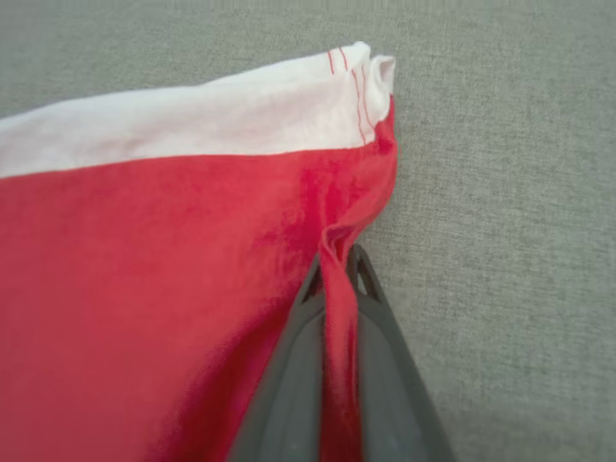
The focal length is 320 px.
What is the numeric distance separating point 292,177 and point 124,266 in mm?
66

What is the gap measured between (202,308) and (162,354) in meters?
0.02

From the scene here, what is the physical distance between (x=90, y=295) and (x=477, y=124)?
0.515ft

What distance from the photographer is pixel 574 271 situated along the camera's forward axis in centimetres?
10.0

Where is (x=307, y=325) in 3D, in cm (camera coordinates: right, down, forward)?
(0.0, 2.2, 7.3)

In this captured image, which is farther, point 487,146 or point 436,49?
point 436,49

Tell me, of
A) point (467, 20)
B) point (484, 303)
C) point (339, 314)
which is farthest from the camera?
point (467, 20)

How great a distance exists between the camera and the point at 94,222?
120mm

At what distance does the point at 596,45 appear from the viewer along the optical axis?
0.14 metres

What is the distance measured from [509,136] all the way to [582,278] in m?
0.06

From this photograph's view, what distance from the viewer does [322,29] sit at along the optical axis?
157 millimetres

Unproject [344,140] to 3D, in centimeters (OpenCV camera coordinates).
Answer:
(1.4, -3.4, 11.7)

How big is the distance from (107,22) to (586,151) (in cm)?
24.6

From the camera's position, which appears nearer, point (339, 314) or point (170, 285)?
point (339, 314)

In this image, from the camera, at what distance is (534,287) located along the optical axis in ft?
0.33

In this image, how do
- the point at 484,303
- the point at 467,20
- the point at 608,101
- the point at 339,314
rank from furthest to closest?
the point at 467,20, the point at 608,101, the point at 484,303, the point at 339,314

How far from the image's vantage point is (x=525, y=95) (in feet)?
0.42

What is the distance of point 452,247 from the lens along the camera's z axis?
0.11 meters

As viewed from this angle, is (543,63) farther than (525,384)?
Yes

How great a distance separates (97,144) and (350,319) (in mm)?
121

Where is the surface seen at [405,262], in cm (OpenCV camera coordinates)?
(3.3, 1.1, 10.7)

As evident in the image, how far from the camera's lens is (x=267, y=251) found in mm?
104

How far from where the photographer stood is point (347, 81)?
122 millimetres
